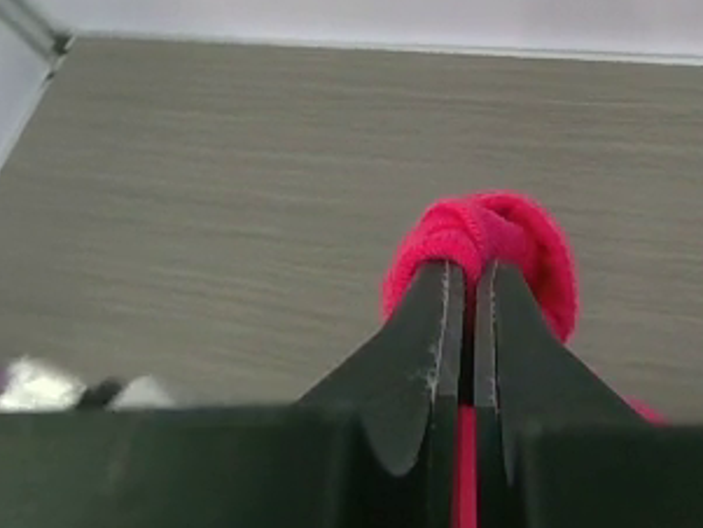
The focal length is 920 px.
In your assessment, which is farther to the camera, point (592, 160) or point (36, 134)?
point (36, 134)

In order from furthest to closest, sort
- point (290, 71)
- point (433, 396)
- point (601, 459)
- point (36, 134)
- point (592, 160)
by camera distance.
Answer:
point (36, 134) → point (290, 71) → point (592, 160) → point (433, 396) → point (601, 459)

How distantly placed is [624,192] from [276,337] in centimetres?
27.6

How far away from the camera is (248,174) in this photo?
2.568 feet

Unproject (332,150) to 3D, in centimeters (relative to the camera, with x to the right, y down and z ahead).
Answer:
(-1.4, -9.3, 75.6)

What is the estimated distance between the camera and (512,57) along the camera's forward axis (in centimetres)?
72.5

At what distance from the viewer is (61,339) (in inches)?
30.83

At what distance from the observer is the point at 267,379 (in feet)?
2.257

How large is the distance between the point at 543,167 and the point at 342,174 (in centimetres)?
16.7

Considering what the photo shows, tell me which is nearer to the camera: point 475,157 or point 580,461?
point 580,461

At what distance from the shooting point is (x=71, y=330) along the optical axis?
78.5cm

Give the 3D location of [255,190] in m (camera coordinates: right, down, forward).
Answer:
(-0.077, -0.062, 0.772)

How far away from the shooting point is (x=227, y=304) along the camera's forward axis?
2.397 feet

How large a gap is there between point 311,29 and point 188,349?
29.9 centimetres

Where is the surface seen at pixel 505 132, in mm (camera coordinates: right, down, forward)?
(119, -102, 695)

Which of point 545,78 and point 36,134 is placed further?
point 36,134

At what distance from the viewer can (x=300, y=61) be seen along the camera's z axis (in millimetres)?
818

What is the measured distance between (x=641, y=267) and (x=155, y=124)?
467 mm

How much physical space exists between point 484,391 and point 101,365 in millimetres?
699

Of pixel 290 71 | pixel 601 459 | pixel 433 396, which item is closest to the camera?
pixel 601 459

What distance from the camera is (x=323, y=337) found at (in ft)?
2.239

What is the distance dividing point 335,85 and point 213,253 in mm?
175

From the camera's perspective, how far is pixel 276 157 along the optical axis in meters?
0.779
